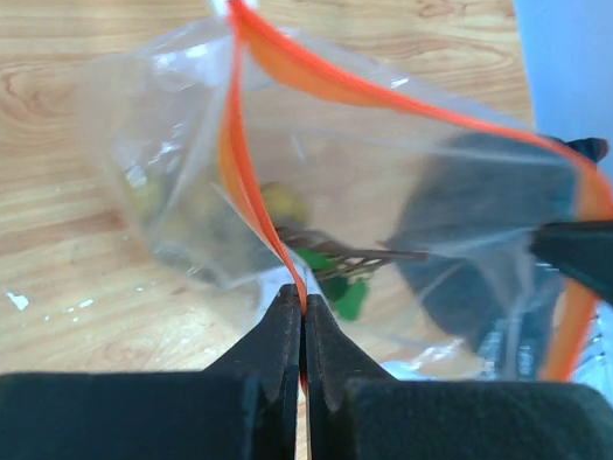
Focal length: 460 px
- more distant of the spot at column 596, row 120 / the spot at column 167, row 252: spot at column 596, row 120
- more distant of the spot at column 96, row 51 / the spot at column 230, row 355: spot at column 96, row 51
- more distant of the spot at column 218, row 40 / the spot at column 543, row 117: spot at column 543, row 117
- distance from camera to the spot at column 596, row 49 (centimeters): 58.4
